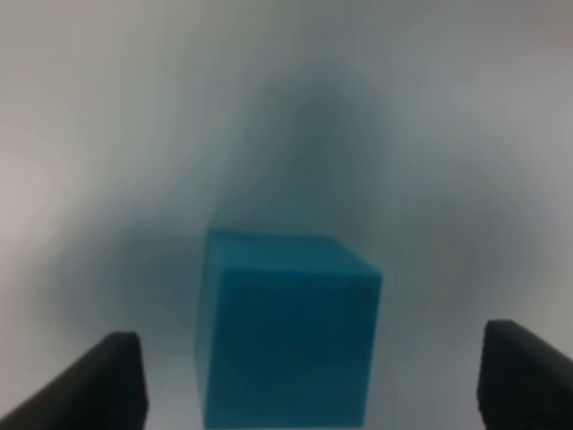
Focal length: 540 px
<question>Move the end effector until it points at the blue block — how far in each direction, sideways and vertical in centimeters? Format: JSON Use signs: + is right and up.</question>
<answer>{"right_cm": -0.4, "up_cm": 1.1}</answer>
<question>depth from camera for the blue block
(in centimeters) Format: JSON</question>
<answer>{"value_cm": 12.0}</answer>
